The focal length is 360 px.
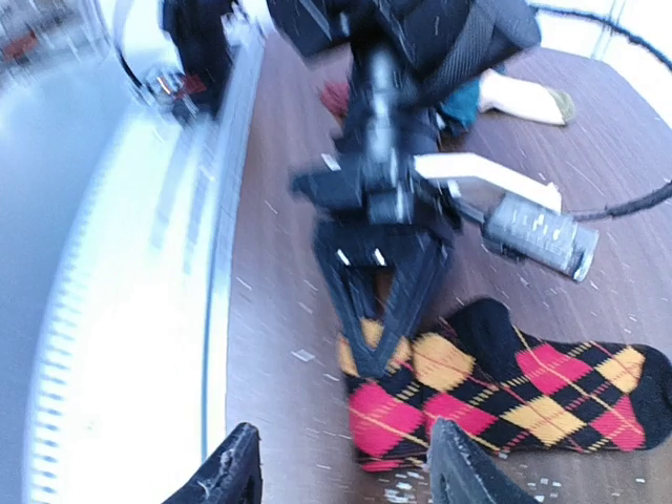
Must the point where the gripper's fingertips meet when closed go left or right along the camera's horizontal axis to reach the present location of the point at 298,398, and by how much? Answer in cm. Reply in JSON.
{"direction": "left", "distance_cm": 2.6}

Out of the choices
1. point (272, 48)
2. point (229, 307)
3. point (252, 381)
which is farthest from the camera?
point (272, 48)

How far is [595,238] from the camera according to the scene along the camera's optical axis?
4.84 inches

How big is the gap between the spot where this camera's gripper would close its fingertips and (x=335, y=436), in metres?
0.103

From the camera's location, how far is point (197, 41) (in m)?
0.322

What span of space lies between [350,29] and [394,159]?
3.63 inches

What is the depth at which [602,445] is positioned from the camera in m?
0.163

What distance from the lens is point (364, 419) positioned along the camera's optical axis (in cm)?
16.4

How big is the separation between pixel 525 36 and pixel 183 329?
0.257m

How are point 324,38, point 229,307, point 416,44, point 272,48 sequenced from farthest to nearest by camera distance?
point 272,48, point 229,307, point 324,38, point 416,44

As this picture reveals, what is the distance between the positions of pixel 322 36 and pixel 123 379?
0.792 feet

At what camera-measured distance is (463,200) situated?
0.567 feet

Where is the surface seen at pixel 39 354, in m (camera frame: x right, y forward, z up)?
(-0.222, 0.189, -0.077)

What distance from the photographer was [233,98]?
1.195ft

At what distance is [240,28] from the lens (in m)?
0.492

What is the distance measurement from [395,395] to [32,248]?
0.325 metres

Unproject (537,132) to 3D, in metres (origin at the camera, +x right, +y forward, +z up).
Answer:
(0.225, 0.352, 0.134)

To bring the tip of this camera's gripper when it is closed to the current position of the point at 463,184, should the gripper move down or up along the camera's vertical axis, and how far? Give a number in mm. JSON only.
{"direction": "up", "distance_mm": 86}

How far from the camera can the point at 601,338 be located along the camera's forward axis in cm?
21.4

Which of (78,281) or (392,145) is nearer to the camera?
(392,145)

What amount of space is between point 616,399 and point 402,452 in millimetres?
156

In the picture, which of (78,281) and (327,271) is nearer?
(327,271)

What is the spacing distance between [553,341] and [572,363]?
26mm

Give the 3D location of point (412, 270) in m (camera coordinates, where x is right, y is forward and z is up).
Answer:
(0.033, 0.165, -0.010)

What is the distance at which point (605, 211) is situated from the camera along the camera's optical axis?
28.3 cm

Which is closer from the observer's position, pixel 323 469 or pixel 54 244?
pixel 323 469

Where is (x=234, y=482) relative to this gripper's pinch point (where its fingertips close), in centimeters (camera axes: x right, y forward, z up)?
(-2.7, -2.2, -0.1)
